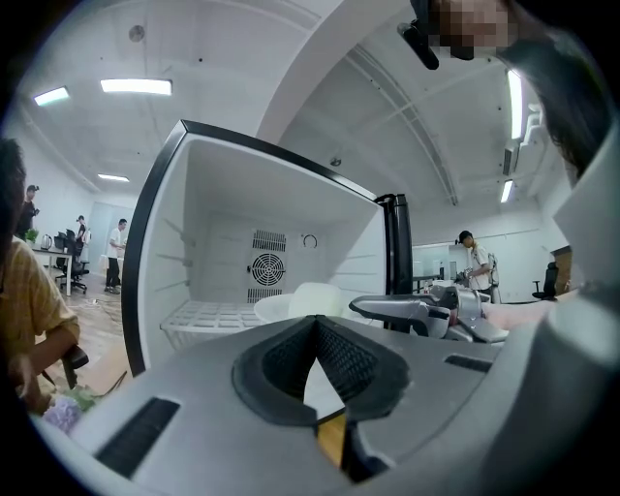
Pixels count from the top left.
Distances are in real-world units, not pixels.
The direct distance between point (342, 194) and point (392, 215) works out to 12.6 centimeters.
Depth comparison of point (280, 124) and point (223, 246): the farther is point (280, 124).
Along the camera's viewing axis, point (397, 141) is 224.6 centimeters out.
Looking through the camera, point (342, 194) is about 25.3 centimeters away.
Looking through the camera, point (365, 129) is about 211.6 centimeters away.
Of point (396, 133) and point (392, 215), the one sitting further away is point (396, 133).
